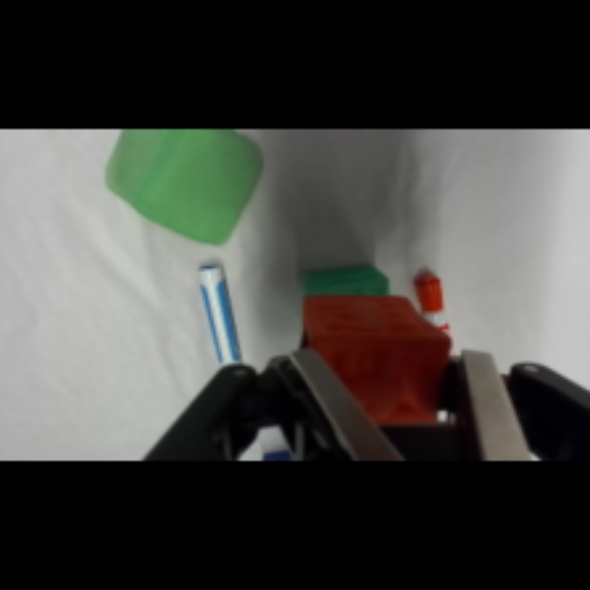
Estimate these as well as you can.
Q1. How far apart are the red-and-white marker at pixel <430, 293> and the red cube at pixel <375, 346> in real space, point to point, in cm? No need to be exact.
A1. 15 centimeters.

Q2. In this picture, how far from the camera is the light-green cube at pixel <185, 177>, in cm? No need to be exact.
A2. 20 centimeters.

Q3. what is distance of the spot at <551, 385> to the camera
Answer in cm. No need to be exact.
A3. 10 centimeters.

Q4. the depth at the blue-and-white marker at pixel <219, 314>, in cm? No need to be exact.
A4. 25 centimeters.

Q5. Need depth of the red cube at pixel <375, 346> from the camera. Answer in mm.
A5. 118 millimeters.

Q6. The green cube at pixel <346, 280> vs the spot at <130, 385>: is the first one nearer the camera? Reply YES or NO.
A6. YES.

